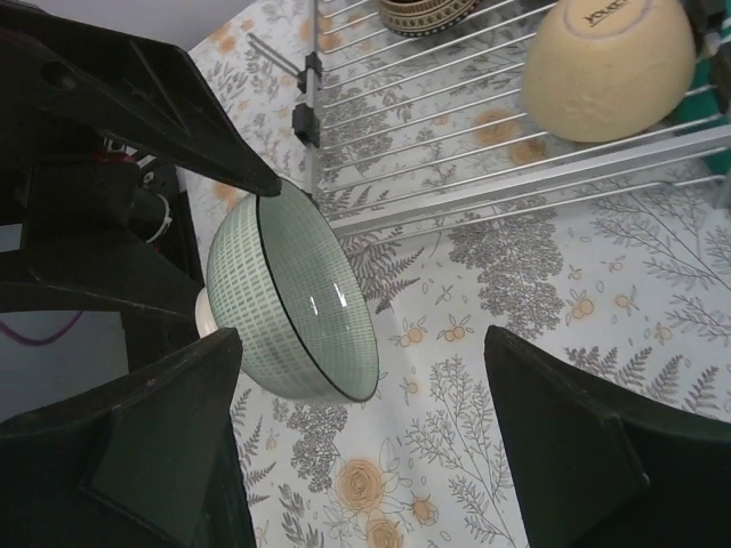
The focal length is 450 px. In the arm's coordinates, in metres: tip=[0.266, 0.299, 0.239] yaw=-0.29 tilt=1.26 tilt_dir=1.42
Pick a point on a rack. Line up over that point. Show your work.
Rack: at (430, 147)
Where the gripper would land: (479, 399)
Offset right in the image ≈ -0.026 m
Offset up in the image ≈ 0.230 m
Image right, in the arm's axes = (cos(yaw), sin(yaw)) = (cos(-0.29), sin(-0.29)) = (0.958, -0.286)
Image up, in the arm's axes = (-sin(yaw), cos(yaw)) = (0.286, 0.958)
Move = offset right * image right + offset up * image up = -0.026 * (0.958, -0.286) + 0.230 * (0.286, 0.958) = (0.041, 0.228) m
Goal = tip + move = (0.266, 0.299) + (0.041, 0.228) = (0.307, 0.527) m
Distance to move = sqrt(0.041^2 + 0.228^2) = 0.232 m
Lined up before the move (within 0.02 m)? 0.232 >= 0.02, so no
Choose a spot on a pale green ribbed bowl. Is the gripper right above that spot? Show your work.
Pale green ribbed bowl: at (323, 341)
Where the gripper would land: (479, 399)
Offset right in the image ≈ -0.051 m
Offset up in the image ≈ 0.016 m
Image right, in the arm's axes = (cos(yaw), sin(yaw)) = (cos(-0.29), sin(-0.29)) = (0.958, -0.286)
Image up, in the arm's axes = (-sin(yaw), cos(yaw)) = (0.286, 0.958)
Move = offset right * image right + offset up * image up = -0.051 * (0.958, -0.286) + 0.016 * (0.286, 0.958) = (-0.044, 0.030) m
Goal = tip + move = (0.266, 0.299) + (-0.044, 0.030) = (0.222, 0.329) m
Distance to move = sqrt((-0.044)^2 + 0.030^2) = 0.053 m
Lined up (within 0.02 m)? 0.053 >= 0.02, so no
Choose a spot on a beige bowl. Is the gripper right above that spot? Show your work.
Beige bowl: at (610, 63)
Where the gripper would land: (479, 399)
Offset right in the image ≈ 0.113 m
Offset up in the image ≈ 0.184 m
Image right, in the arm's axes = (cos(yaw), sin(yaw)) = (cos(-0.29), sin(-0.29)) = (0.958, -0.286)
Image up, in the arm's axes = (-sin(yaw), cos(yaw)) = (0.286, 0.958)
Move = offset right * image right + offset up * image up = 0.113 * (0.958, -0.286) + 0.184 * (0.286, 0.958) = (0.161, 0.144) m
Goal = tip + move = (0.266, 0.299) + (0.161, 0.144) = (0.427, 0.443) m
Distance to move = sqrt(0.161^2 + 0.144^2) = 0.216 m
Lined up (within 0.02 m)? 0.216 >= 0.02, so no
